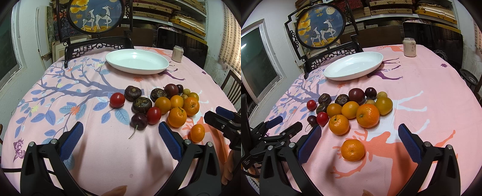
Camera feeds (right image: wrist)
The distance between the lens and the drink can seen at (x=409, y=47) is thirty-three centimetres.
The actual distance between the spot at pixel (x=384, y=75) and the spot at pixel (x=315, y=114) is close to twenty-four centimetres.
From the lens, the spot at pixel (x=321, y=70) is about forty-seven centimetres away.
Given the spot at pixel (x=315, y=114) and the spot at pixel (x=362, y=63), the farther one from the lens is the spot at pixel (x=362, y=63).
